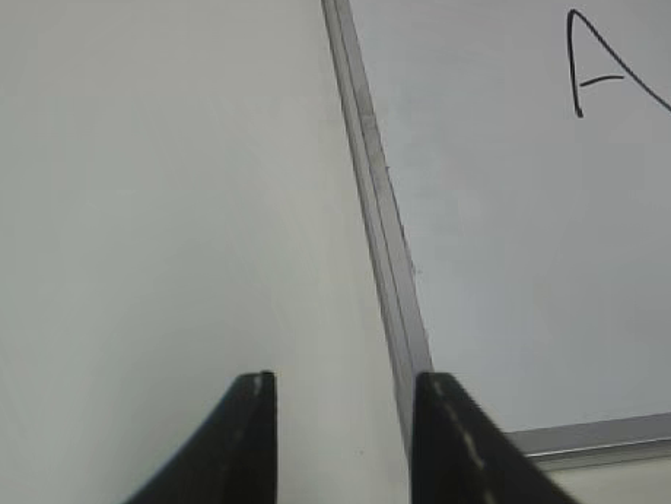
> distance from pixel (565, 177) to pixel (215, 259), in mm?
~215 millimetres.
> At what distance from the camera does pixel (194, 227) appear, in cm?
~43.0 centimetres.
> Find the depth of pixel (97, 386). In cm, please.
~37.0 centimetres.
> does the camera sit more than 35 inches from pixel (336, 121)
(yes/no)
No.
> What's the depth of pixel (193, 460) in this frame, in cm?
~8.9 centimetres.
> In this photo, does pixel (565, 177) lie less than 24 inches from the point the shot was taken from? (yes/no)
Yes.
